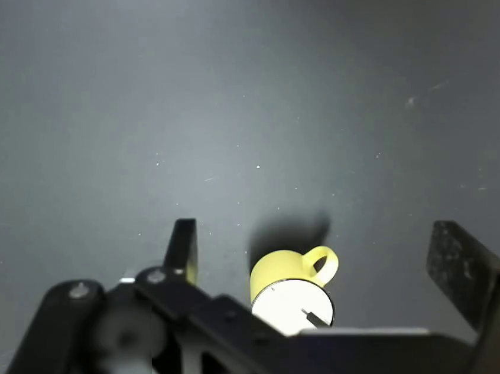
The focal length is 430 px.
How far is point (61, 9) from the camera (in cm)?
46.2
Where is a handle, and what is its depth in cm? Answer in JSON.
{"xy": [322, 252], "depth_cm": 52.3}
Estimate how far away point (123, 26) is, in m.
0.470
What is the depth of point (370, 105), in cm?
50.7
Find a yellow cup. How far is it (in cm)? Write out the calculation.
Location: (283, 265)
Edge pixels: (250, 279), (338, 261)
Apparent size = sqrt((338 - 250)**2 + (279 - 261)**2) = 90 px
Real size ~ 10.9 cm
Depth = focal length * real size / apparent size = 430 * 10.9 / 90 = 52.1 cm
